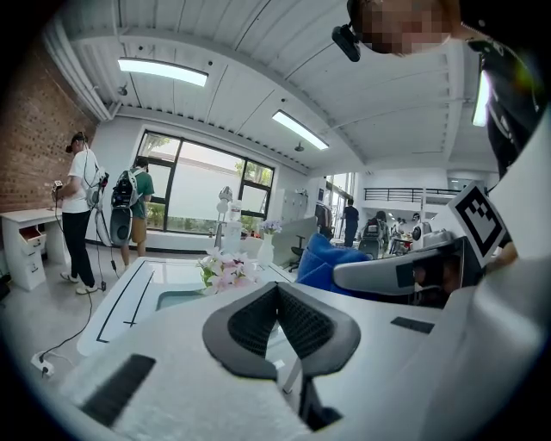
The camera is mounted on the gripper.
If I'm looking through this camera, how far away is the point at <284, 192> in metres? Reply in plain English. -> Approximately 3.28 m.
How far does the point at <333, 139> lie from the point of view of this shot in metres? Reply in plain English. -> About 2.37 m.
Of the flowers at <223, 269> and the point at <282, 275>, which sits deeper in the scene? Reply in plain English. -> The point at <282, 275> is more distant.
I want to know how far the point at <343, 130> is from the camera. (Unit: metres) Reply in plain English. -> Somewhere near 2.01 m.
